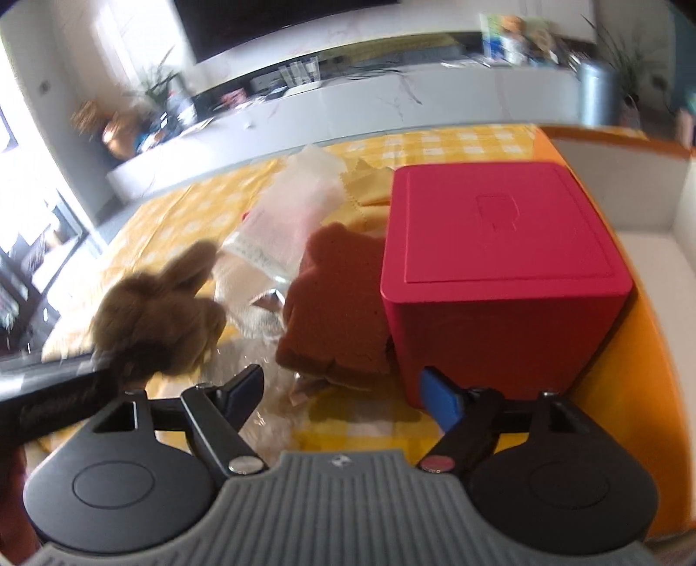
**The red box near (500, 270) is how far from the camera in millimetres? Answer in JSON.**
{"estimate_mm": 125}

**Let me know the depth of the point at (156, 113). Use millimetres. Answer in JSON.**
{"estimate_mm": 1726}

**Compare the depth of the point at (173, 48) and the point at (544, 204). Which is farther? Answer in JSON.**
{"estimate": "point at (173, 48)"}

**Measure the red box near (500, 270) to the point at (112, 152), straight line. Use millimetres. Answer in JSON.**
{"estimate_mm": 2685}

**I want to know how far the point at (112, 152) is from the camera. Use millimetres. Answer in JSON.**
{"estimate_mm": 1813}

